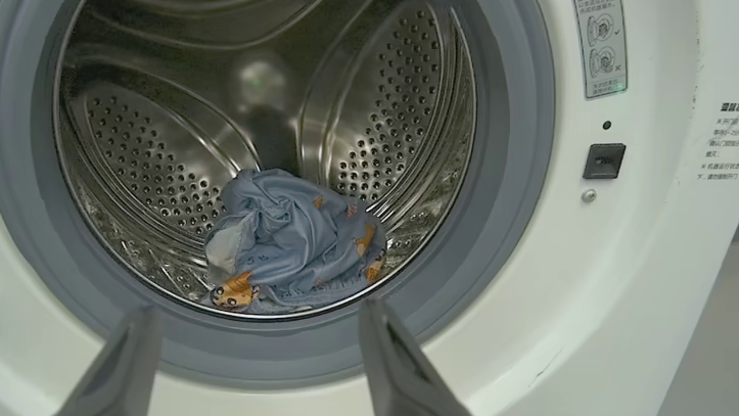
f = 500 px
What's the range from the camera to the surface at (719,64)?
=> Around 12.1 inches.
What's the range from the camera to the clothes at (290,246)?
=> Around 18.9 inches.
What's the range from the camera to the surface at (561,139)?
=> Around 12.9 inches.
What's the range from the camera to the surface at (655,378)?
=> Around 15.9 inches.
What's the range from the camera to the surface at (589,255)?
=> Around 14.3 inches.
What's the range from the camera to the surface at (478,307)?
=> Around 14.5 inches.
